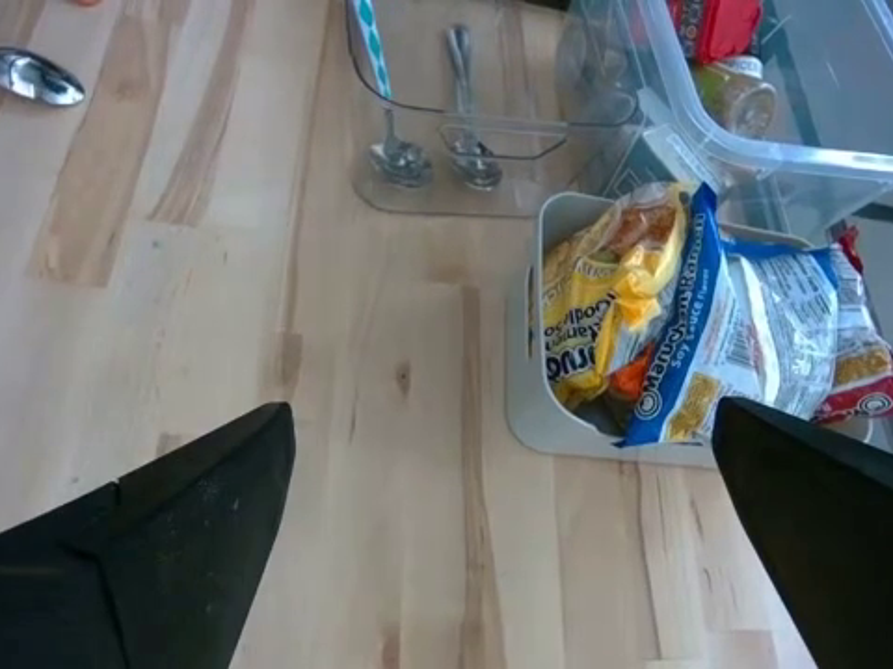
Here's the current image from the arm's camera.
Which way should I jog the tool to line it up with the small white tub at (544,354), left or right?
Right.
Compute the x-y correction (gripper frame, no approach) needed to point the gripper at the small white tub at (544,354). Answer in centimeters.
3.1 cm to the right, then 6.4 cm down.
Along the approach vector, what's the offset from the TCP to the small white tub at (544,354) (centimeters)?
18.9 cm.
